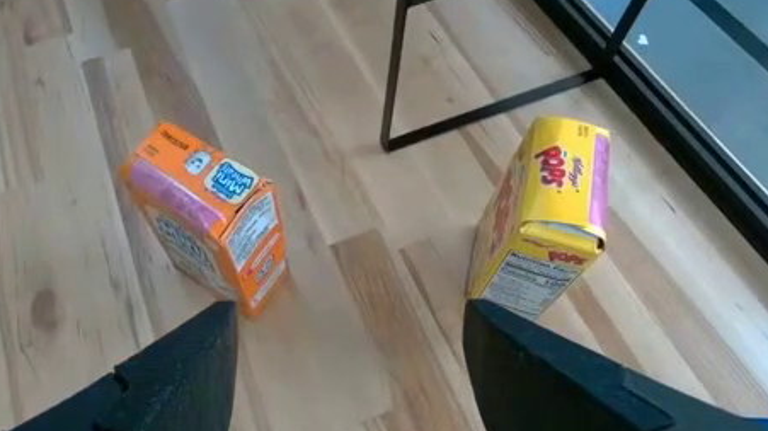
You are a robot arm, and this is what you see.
end effector lateral offset to the orange box at [210, 203] (centimeters) ... 5.7 to the left
the yellow cereal box at [538, 242] offset left or right of the gripper (centimeters) ... 10.0 to the right
axial distance tip to the yellow cereal box at [538, 242] (centimeters) ... 14.8
fingers to the orange box at [210, 203] forward along the tool axis (centimeters) ... 16.0
